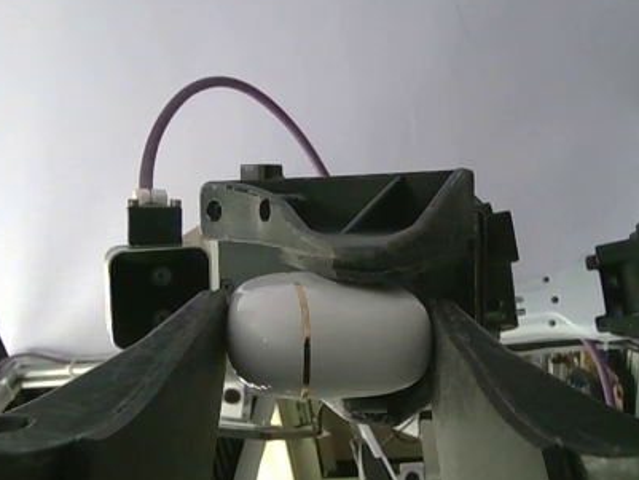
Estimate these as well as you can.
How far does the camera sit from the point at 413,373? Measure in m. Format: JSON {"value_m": 0.127}
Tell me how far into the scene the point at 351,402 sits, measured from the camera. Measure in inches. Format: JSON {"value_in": 5.2}
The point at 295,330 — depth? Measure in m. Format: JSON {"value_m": 0.121}
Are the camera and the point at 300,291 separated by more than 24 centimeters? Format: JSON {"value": false}
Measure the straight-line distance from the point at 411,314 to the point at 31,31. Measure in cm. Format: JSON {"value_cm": 74.3}
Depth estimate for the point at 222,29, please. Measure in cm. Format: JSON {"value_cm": 70.5}
